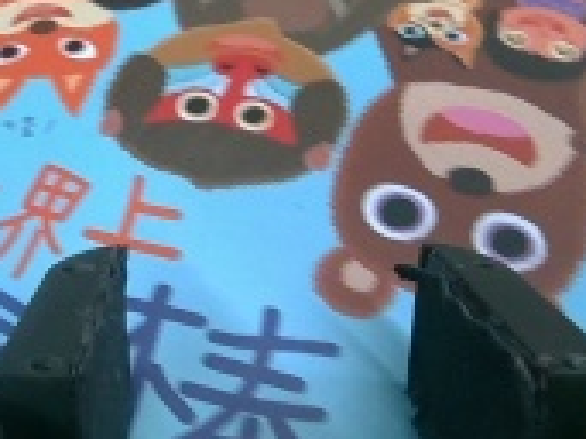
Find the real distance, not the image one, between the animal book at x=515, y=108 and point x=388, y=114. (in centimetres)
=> 2.3 centimeters
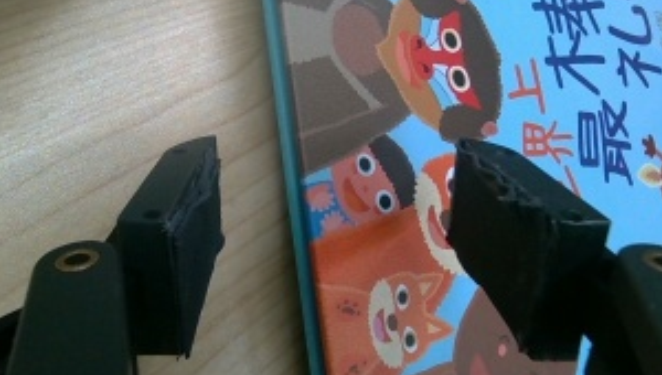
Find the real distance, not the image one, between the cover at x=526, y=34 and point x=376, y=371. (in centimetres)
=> 11.6 centimeters
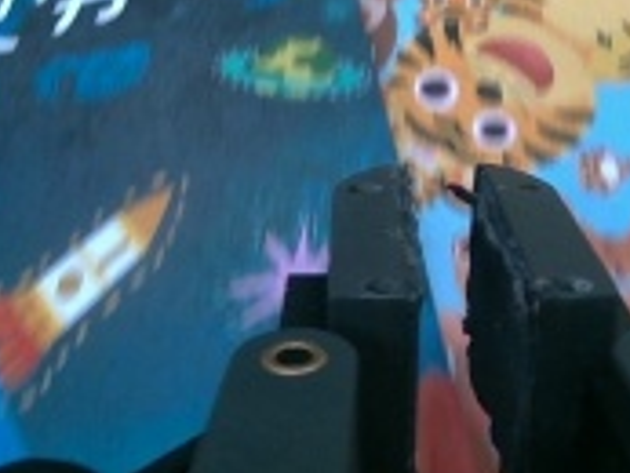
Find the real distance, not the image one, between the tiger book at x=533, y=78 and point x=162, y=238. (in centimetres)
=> 7.8 centimeters
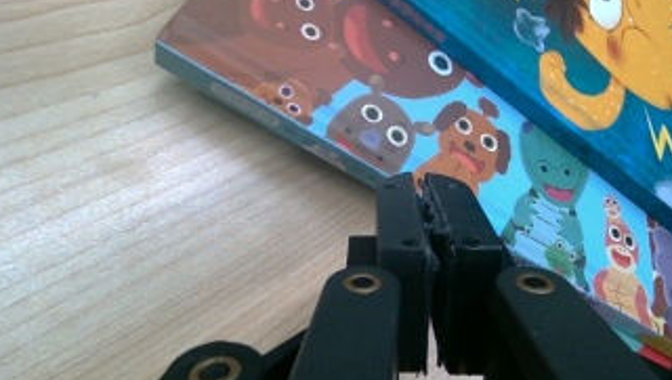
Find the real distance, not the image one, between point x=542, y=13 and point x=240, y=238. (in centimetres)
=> 13.6 centimeters
